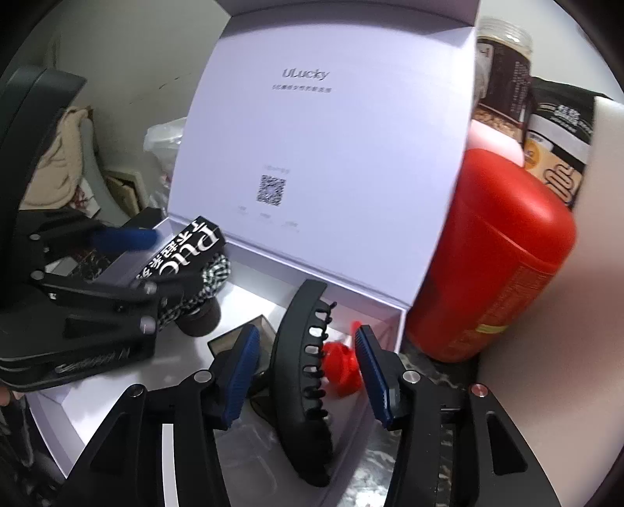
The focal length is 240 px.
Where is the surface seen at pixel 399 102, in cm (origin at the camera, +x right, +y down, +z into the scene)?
(5.6, -10.0, 11.4)

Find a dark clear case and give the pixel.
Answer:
(229, 341)

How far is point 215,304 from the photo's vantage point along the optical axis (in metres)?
0.18

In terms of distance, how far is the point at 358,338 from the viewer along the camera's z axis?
111 millimetres

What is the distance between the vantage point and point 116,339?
0.07 meters

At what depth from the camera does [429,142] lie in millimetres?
114

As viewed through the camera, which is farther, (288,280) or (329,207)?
(288,280)

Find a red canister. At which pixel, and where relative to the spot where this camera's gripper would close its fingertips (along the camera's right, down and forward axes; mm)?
(491, 257), offset (98, -41, -27)

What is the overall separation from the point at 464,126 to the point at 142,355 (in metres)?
0.20

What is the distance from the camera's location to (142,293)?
9.2cm

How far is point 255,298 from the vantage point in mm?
209

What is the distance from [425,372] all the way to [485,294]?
9.1 centimetres

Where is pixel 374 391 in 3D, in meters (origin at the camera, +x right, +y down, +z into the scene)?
(0.025, 0.048, 0.080)

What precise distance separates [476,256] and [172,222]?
0.24 m

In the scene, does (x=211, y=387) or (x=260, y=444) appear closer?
(x=211, y=387)

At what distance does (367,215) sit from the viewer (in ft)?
0.46

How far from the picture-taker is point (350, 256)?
0.488ft

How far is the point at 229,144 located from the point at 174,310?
0.427ft

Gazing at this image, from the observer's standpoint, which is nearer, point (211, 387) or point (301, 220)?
point (211, 387)

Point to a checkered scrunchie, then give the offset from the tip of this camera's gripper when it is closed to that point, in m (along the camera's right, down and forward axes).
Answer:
(211, 277), offset (-0.073, -0.028, 0.040)
